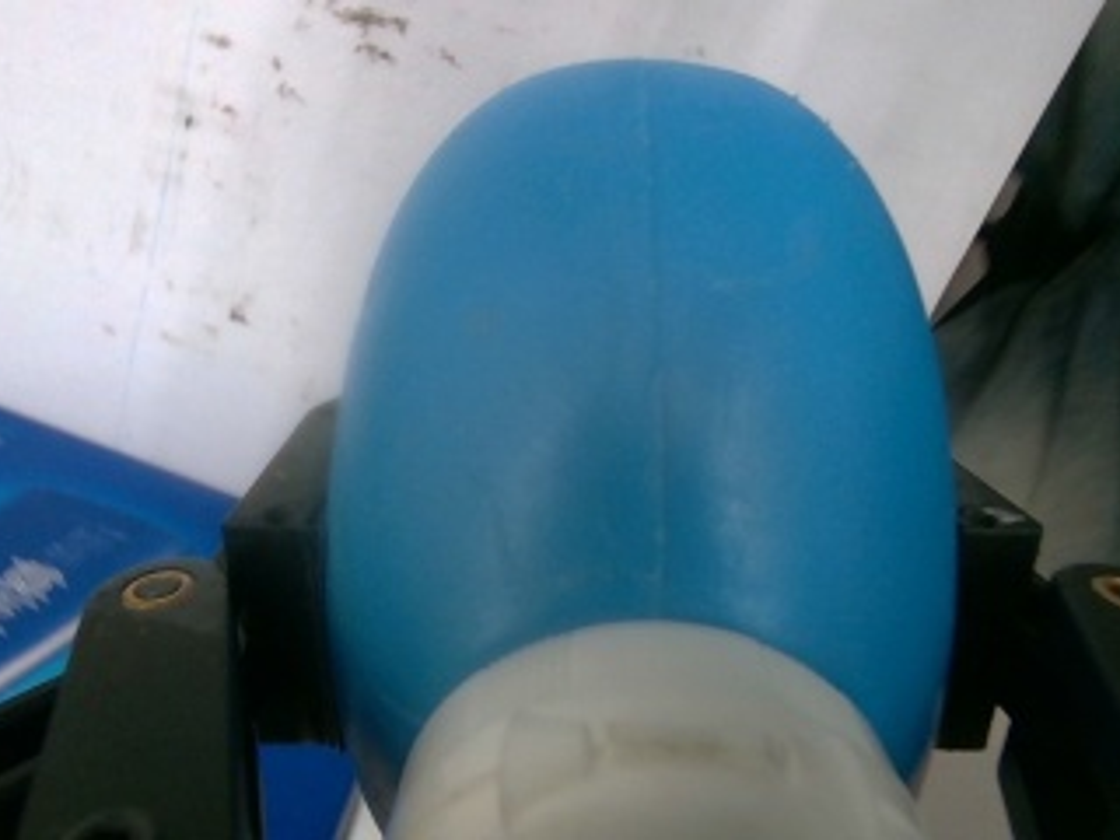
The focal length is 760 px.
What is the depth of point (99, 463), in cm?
32.1
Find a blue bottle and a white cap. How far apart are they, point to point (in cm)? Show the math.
Blue bottle: pixel (638, 516), depth ≈ 6.4 cm
White cap: pixel (645, 729), depth ≈ 5.2 cm
Gap across the image ≈ 1.3 cm
Depth gap = 6.4 − 5.2 = 1.2 cm
Total distance = √(gap across the image² + depth gap²) = √(1.3² + 1.2²) = 1.8 cm
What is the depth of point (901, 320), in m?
0.073
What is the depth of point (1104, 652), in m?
0.063
